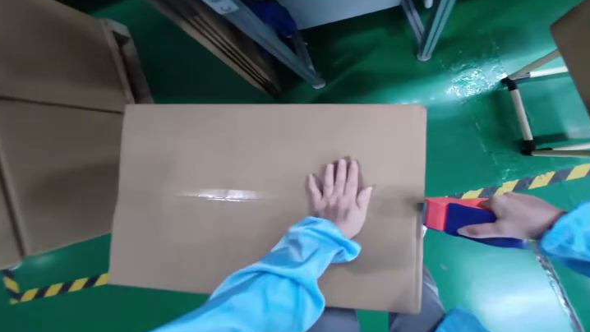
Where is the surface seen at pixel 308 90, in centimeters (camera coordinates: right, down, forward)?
(5.7, -43.3, 111.9)

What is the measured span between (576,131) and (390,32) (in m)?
0.909

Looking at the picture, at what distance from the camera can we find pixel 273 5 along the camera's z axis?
730 millimetres

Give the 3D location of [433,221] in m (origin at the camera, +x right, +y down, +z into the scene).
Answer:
(0.211, 0.116, 0.381)

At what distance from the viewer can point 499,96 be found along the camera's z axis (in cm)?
83.9

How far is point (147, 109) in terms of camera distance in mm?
600

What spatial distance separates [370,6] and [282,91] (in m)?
0.613

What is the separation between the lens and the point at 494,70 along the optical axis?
85.1 cm

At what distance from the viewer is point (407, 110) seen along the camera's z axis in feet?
1.323

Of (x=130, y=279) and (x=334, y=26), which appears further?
(x=334, y=26)

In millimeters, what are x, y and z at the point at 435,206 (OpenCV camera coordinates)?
(214, 86, 378)

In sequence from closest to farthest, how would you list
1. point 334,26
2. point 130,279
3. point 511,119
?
point 130,279 < point 511,119 < point 334,26

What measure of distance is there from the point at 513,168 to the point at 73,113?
2.150 metres

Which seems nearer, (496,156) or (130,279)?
(130,279)

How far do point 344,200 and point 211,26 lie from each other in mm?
559

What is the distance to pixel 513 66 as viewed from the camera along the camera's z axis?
2.681 feet

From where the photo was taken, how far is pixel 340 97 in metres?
1.130

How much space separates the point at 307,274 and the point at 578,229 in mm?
319

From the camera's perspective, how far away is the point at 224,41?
64.2 centimetres

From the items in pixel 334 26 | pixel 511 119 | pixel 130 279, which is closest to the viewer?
pixel 130 279

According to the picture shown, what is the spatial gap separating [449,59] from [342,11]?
48.4cm

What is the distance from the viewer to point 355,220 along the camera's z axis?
44.1cm
